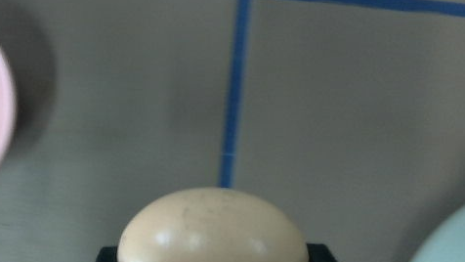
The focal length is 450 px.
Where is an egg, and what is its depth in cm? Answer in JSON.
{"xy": [214, 258], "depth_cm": 11.5}
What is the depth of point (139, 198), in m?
0.315
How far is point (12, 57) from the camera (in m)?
0.302
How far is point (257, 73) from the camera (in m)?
0.316
